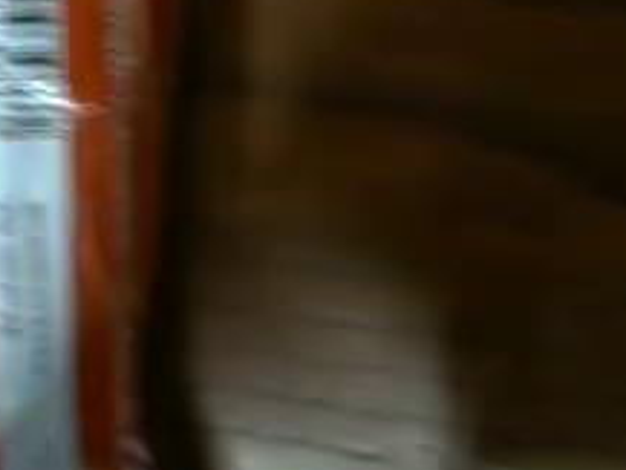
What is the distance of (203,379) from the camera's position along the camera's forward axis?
117mm

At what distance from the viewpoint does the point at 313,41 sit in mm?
110

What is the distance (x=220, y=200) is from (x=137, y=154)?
20 mm

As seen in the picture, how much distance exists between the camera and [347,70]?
11.0cm

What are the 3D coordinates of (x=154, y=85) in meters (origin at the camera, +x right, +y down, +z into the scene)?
(-0.017, -0.015, 0.097)

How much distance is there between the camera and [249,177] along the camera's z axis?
11.3 centimetres

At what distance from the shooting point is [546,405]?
0.112 meters

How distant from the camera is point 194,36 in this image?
0.112 m

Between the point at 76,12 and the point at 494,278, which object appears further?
the point at 494,278

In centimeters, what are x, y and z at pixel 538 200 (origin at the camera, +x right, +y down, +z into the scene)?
(2.3, -0.3, 10.9)

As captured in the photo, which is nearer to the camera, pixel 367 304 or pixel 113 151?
pixel 113 151

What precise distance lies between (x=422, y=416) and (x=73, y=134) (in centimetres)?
5.3

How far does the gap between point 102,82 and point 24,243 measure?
0.018 m

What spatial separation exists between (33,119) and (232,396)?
0.045 m

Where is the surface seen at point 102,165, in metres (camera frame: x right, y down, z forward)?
(-0.021, -0.007, 0.092)

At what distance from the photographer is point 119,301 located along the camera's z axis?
3.72 inches

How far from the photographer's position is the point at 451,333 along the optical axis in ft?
0.368

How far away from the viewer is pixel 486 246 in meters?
0.110

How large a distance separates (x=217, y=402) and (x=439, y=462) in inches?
1.08

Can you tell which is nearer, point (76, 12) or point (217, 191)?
point (76, 12)
